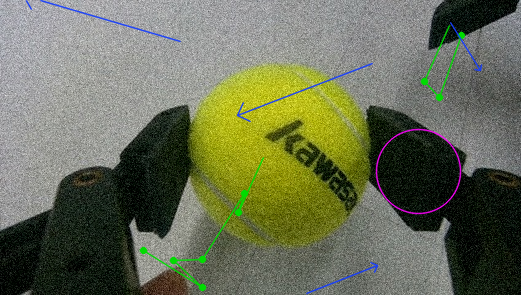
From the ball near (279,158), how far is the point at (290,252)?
approx. 8.8 cm
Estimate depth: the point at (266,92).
approx. 7.1 cm
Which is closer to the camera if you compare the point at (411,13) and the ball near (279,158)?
the ball near (279,158)
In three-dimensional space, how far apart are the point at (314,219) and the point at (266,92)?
approx. 3.7 cm
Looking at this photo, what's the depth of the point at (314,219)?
approx. 7.3 cm
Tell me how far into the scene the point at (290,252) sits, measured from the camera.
approx. 13.6 cm
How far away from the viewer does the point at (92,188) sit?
approx. 6.7 cm
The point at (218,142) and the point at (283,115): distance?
approx. 1.9 cm
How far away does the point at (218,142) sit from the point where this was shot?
approx. 7.1 cm
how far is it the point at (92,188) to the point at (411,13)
approx. 26.5 cm
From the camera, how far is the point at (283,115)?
approx. 6.8 cm
